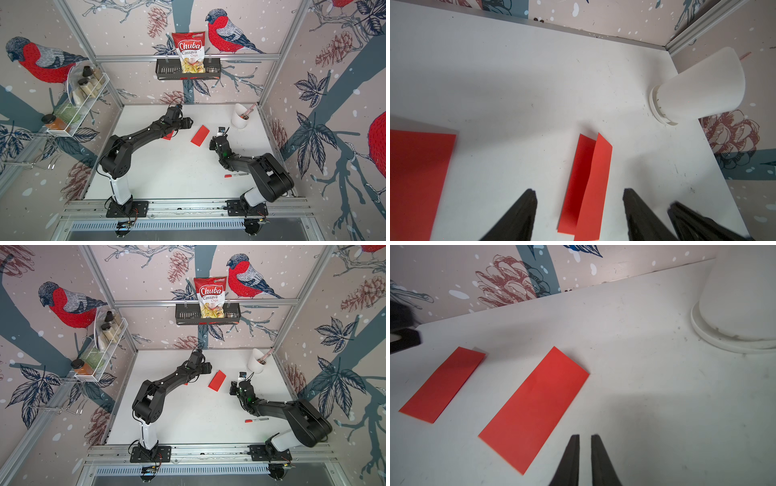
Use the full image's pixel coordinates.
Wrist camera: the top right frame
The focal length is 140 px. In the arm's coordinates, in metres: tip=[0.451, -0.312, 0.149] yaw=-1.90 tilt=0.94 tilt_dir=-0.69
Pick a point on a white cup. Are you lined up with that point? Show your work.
White cup: at (699, 87)
Where the gripper would land if it went straight down: (542, 185)
Offset right in the image ≈ 0.269 m
Offset up in the image ≈ 0.167 m
Image right, in the arm's axes = (cos(yaw), sin(yaw)) = (cos(-1.90), sin(-1.90)) = (-0.323, -0.946)
Image up, in the arm's axes = (-sin(yaw), cos(yaw)) = (0.946, -0.323)
Move = offset right × image right + offset up × image up = 0.269 × (-0.323, -0.946) + 0.167 × (0.946, -0.323) = (0.071, -0.308) m
New position = tip + move = (0.451, -0.312) + (0.071, -0.308) = (0.522, -0.620) m
Distance to move = √(0.071² + (-0.308)²) = 0.316 m
Lined up (within 0.02 m)? 0.316 ≥ 0.02, so no
